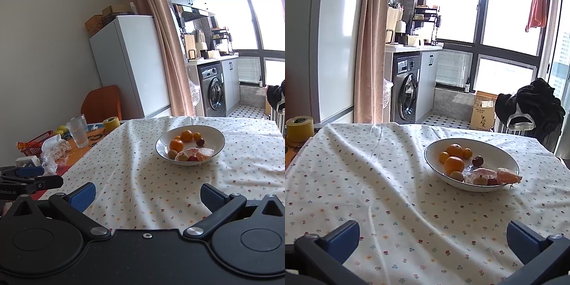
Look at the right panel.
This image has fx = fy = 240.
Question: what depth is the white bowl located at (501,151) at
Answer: 0.557 m.

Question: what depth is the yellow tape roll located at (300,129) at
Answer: 0.575 m.

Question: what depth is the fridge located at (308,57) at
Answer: 0.980 m.

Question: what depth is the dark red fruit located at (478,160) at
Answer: 0.535 m.

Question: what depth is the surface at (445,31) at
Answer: 2.876 m.

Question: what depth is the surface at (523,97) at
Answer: 1.384 m.

